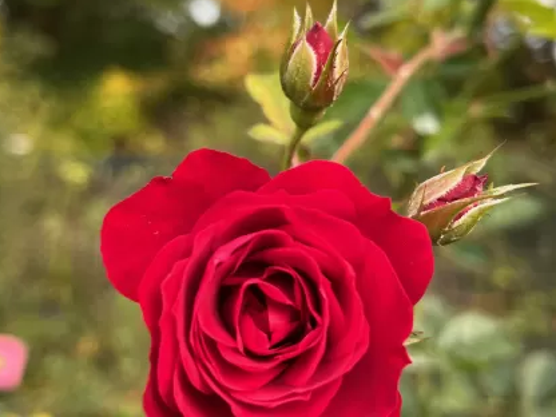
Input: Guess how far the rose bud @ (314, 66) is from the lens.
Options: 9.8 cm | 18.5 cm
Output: 18.5 cm
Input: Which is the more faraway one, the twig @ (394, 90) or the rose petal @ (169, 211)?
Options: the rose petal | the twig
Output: the twig
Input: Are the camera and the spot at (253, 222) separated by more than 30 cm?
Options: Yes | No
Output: No
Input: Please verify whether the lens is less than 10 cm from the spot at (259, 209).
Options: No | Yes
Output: No
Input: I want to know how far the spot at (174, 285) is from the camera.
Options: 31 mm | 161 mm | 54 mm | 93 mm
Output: 161 mm
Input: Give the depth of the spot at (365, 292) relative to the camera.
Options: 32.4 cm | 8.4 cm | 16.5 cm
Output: 16.5 cm
